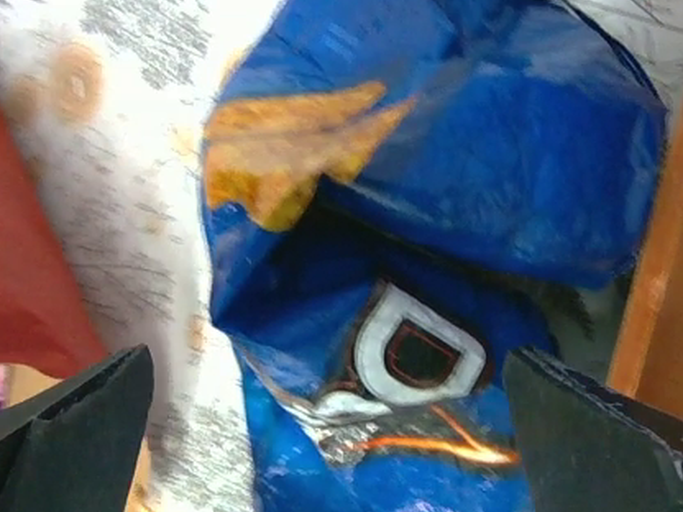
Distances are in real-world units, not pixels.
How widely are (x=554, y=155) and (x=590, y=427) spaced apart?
0.205 ft

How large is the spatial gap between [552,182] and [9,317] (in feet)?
0.58

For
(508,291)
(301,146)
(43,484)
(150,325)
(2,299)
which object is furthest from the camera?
(150,325)

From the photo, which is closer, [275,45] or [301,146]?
[301,146]

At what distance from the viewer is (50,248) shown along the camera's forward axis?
274 millimetres

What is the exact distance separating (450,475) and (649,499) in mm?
102

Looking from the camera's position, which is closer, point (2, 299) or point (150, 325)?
point (2, 299)

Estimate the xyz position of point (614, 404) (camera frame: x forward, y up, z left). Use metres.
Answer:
(0.102, -0.024, -0.044)

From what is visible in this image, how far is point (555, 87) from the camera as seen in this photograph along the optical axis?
0.466 feet

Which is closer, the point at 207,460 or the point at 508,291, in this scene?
the point at 508,291

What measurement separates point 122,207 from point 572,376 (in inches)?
9.75

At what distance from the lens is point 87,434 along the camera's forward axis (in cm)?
10.8

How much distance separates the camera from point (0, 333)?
0.21 meters

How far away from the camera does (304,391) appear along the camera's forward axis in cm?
14.5

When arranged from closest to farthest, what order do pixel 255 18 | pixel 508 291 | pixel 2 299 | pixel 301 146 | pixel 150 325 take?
pixel 301 146, pixel 508 291, pixel 2 299, pixel 255 18, pixel 150 325

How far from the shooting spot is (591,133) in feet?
0.47

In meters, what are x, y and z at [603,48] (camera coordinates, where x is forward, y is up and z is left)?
(0.170, 0.054, -0.069)

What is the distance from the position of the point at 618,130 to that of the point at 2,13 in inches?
13.09

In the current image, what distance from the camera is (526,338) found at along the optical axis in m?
0.18

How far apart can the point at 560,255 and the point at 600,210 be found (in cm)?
1.3

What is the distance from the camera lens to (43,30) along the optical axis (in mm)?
331

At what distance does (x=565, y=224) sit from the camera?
0.14 meters

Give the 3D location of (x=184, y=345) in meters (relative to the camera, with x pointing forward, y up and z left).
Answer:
(0.296, -0.042, 0.073)
